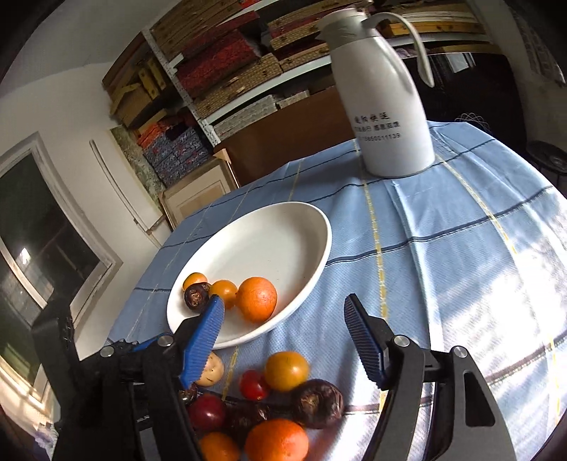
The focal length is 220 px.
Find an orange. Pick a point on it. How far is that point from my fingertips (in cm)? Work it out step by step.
Where the fingertips would meet: at (286, 301), depth ≈ 12.9 cm
Orange: at (257, 295), depth ≈ 20.0 cm
Forward = object depth - fingertip depth = 20.0 - 12.9 = 7.1 cm
Right of the fingertips ≈ -2.7 cm
Down from the fingertips ≈ 1.4 cm
Total distance = √(forward² + right² + down²) = √(7.1² + (-2.7)² + 1.4²) = 7.7 cm
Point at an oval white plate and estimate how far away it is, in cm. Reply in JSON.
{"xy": [280, 242], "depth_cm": 32.4}
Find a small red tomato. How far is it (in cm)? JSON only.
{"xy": [254, 388], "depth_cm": 15.1}
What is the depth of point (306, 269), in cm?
25.1
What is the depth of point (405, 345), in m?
0.068
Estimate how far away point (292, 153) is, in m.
1.107
